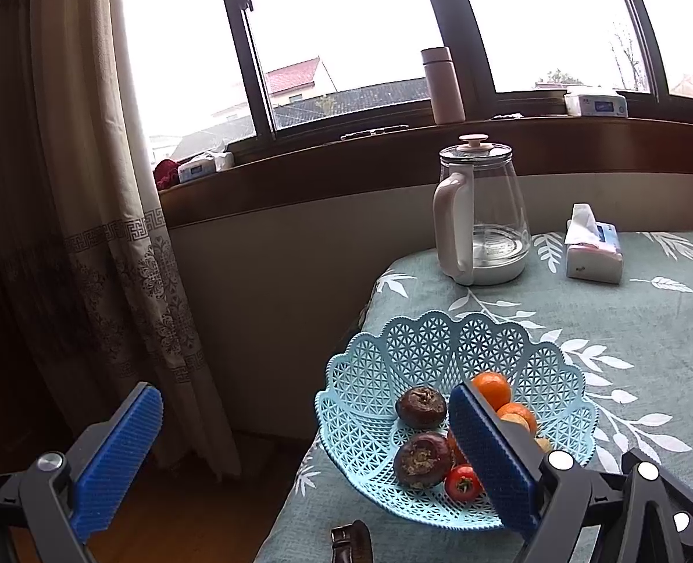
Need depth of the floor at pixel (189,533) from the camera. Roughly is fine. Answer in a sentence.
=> I'd estimate 83 cm.
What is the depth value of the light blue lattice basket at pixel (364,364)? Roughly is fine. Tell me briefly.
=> Somewhere near 30 cm.
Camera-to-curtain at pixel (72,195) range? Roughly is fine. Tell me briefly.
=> About 73 cm.
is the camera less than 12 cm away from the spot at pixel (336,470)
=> no
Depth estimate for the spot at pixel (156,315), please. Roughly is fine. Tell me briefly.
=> Roughly 81 cm from the viewpoint.
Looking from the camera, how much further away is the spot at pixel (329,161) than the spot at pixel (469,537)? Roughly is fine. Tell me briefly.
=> 54 cm more distance.
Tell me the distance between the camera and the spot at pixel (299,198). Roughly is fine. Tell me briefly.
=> 77 cm.
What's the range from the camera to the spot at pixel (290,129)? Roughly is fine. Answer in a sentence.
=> I'd say 86 cm.
